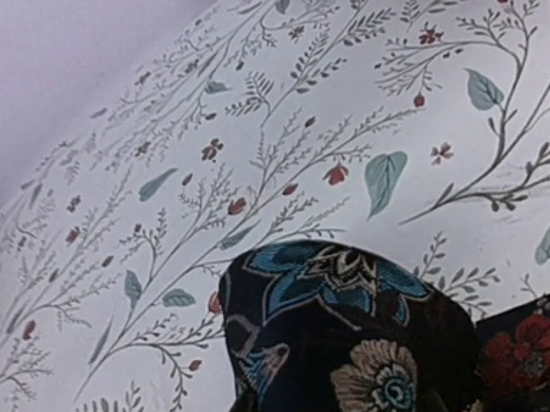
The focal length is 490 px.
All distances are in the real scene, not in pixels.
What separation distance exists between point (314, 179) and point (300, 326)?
146 mm

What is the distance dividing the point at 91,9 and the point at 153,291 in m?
0.345

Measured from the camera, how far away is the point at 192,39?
1.427 ft

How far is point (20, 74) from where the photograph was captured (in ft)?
1.490

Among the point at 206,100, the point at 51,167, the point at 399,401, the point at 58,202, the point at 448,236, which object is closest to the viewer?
the point at 399,401

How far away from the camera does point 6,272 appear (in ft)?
1.211

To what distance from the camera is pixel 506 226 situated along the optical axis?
157mm

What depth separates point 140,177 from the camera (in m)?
0.326

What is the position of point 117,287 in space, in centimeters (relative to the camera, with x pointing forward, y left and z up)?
(26.6, 8.9, -4.6)

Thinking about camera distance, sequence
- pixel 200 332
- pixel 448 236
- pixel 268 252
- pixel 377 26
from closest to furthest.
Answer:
1. pixel 268 252
2. pixel 448 236
3. pixel 200 332
4. pixel 377 26

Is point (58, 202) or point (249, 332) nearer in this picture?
point (249, 332)

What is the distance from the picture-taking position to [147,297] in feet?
0.805

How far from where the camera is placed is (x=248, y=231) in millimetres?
232

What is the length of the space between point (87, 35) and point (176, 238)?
12.42 inches

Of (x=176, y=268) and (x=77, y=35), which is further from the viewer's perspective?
(x=77, y=35)

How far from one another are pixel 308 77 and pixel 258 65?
5.9cm

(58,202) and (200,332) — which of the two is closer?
(200,332)

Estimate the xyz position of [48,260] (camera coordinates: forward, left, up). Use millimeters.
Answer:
(336, 167, -41)

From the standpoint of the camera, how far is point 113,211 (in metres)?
0.320

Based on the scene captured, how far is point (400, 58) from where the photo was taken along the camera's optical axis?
9.68 inches

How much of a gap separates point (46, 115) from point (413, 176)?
16.87 inches

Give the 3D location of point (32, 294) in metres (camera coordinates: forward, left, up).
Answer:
(0.321, 0.174, -0.065)

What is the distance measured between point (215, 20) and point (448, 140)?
31.2 centimetres
